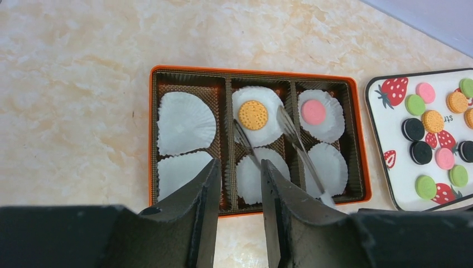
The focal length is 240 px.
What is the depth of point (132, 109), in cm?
34.8
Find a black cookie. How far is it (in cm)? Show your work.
Pixel: (421, 150)
Edge pixels: (421, 141), (421, 164)
Span in the image = 164 - 141 = 23 px
Real span ~ 4.4 cm
Depth = focal length * real span / span in the image = 240 * 4.4 / 23 = 45.9 cm
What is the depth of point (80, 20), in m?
0.350
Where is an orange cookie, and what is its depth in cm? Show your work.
Pixel: (251, 111)
Edge pixels: (238, 115), (268, 115)
Span in the image = 268 - 238 = 30 px
Real span ~ 4.9 cm
Depth = focal length * real span / span in the image = 240 * 4.9 / 30 = 39.2 cm
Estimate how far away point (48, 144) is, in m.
0.312
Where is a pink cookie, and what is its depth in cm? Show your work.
Pixel: (312, 109)
Edge pixels: (313, 99), (313, 124)
Span in the image = 124 - 99 = 25 px
Real span ~ 4.4 cm
Depth = focal length * real span / span in the image = 240 * 4.4 / 25 = 42.2 cm
